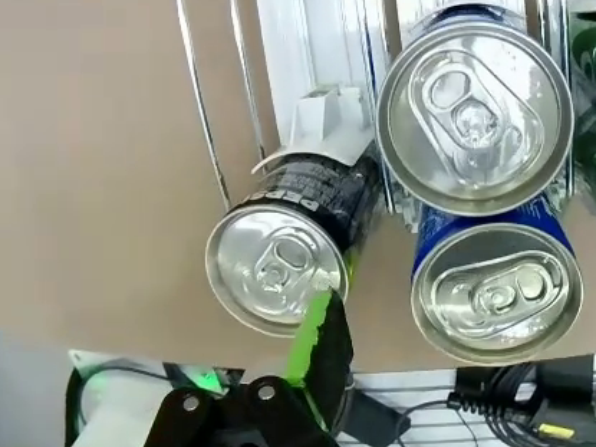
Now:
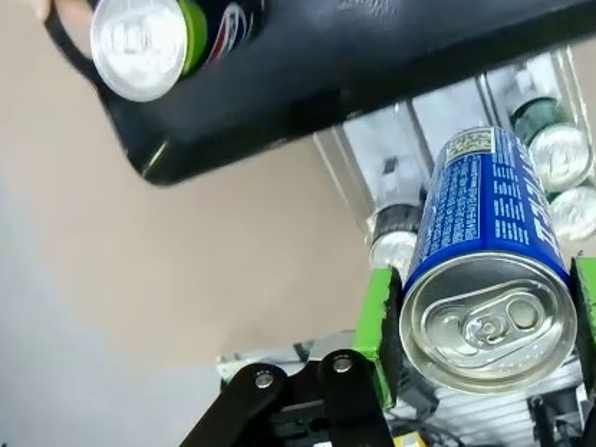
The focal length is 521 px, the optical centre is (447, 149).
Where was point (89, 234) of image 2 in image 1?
out of view
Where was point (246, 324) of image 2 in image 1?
[71, 310]
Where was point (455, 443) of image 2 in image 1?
out of view
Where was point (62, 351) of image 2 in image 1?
out of view
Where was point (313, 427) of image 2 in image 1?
on the gripper
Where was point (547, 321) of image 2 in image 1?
moved
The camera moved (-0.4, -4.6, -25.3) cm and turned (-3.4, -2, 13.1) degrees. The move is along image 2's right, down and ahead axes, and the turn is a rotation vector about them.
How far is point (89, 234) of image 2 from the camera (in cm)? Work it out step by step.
Match in image 1: out of view, so can't triangulate
Depth ≈ 55.7 cm
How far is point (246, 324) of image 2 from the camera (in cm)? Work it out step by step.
Match in image 1: (71, 310)
Lens distortion: too large to triangulate
Depth ≈ 60.5 cm
